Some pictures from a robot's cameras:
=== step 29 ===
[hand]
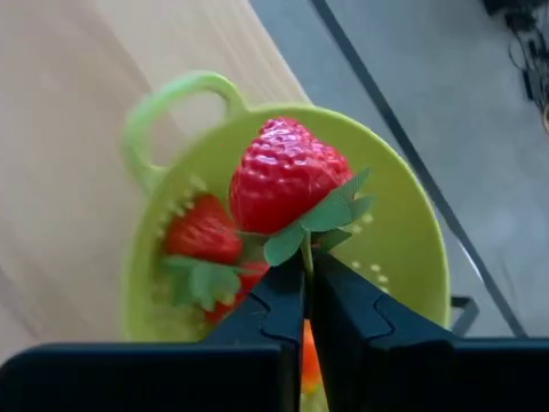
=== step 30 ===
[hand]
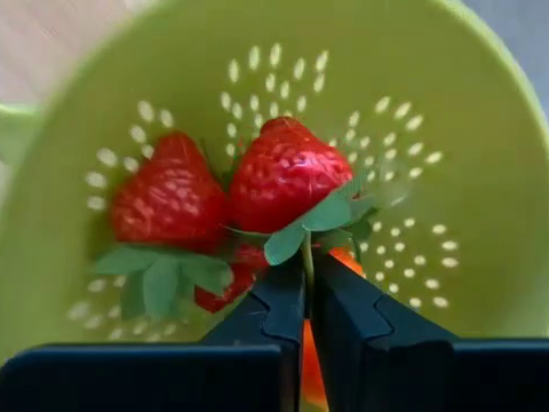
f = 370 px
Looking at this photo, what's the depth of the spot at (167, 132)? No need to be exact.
Approx. 11 cm
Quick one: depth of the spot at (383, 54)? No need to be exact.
Approx. 11 cm
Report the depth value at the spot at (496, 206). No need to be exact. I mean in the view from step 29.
Approx. 196 cm
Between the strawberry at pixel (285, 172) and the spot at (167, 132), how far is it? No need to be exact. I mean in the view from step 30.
Approx. 4 cm
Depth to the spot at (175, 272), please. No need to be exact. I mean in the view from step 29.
Approx. 15 cm
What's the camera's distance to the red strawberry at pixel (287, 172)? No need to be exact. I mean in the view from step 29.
Approx. 10 cm
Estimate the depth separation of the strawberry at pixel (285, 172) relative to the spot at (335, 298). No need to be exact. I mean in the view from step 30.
Approx. 3 cm
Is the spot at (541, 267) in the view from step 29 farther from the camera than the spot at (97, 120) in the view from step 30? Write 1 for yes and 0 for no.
1
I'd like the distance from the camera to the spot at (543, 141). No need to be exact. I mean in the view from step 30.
Approx. 11 cm
